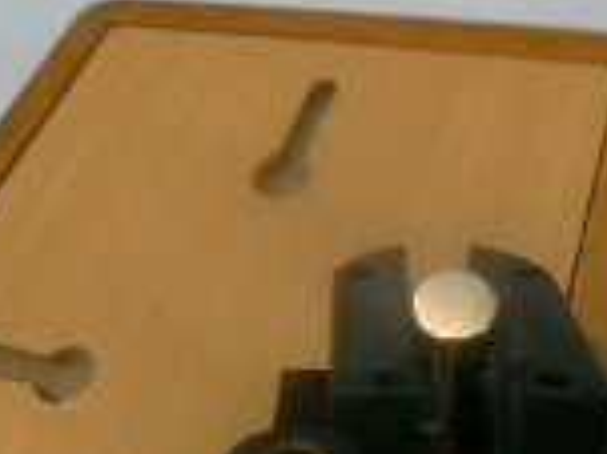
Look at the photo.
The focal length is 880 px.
The small round metal disc located at (456, 303) and the surface at (287, 247): distance? Use cm. Just the number. It may not be in the frame, in which case answer "can't see it".
=> 5.1
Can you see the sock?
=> no
In terms of distance to the camera, which is greater: the surface at (444, 214) or the surface at (375, 371)?
=> surface at (444, 214)
